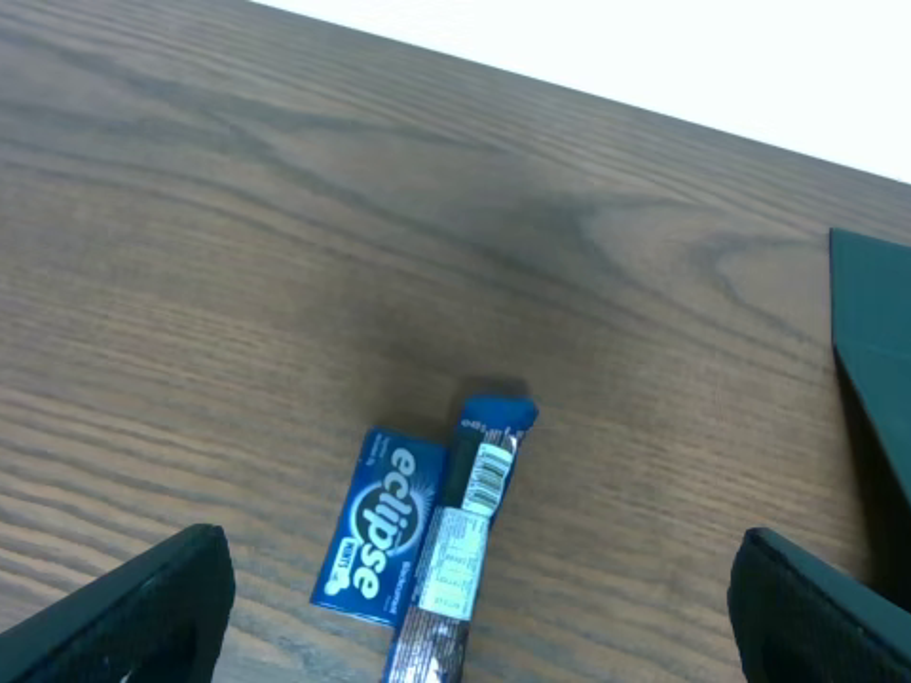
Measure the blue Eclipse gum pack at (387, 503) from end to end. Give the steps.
Physical size ≈ 7.5 cm
Opposite edges: (355, 616), (407, 438)
Apparent size = sqrt((407 - 355)^2 + (616 - 438)^2) = 185 px
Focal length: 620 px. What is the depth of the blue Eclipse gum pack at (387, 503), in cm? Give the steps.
Depth = focal length * physical size / apparent size = 620 * 7.5 / 185 = 25.1 cm
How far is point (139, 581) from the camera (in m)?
0.07
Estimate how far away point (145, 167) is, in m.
0.34
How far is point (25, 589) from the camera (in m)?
0.25
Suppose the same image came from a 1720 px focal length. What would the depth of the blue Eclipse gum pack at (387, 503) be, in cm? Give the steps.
Depth = focal length * physical size / apparent size = 1720 * 7.5 / 185 = 69.7 cm
